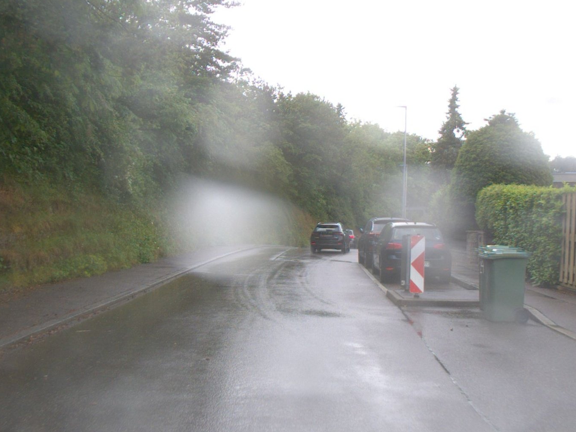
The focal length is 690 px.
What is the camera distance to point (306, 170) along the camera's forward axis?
7279 cm

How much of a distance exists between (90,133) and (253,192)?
34.2 metres

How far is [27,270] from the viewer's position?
1351 cm

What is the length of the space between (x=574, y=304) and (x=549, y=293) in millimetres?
1533

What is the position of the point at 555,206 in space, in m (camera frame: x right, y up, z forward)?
(5.60, 0.19, 14.21)

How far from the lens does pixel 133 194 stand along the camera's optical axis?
70.9 feet

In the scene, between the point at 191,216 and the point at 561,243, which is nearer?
the point at 561,243

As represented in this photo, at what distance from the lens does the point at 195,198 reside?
34.6 metres

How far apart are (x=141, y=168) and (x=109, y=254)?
5758 mm

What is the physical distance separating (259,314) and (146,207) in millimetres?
13274

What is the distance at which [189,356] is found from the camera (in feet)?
25.5

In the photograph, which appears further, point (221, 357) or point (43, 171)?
point (43, 171)

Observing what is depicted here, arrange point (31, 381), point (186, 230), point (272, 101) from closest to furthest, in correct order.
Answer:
point (31, 381), point (186, 230), point (272, 101)

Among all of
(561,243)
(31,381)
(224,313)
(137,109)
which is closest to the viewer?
(224,313)

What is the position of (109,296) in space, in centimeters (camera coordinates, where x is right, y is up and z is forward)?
(-332, -143, 1289)

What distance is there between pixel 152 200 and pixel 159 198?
1.93 m

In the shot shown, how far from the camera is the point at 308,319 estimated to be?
10555 mm

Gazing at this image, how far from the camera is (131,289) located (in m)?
13.7

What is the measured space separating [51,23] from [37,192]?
824 cm

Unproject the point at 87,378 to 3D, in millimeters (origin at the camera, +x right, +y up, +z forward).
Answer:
(-1937, -1502, 6720)

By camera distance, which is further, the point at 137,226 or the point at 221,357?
the point at 137,226

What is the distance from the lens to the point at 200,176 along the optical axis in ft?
102

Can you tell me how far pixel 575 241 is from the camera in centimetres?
1336
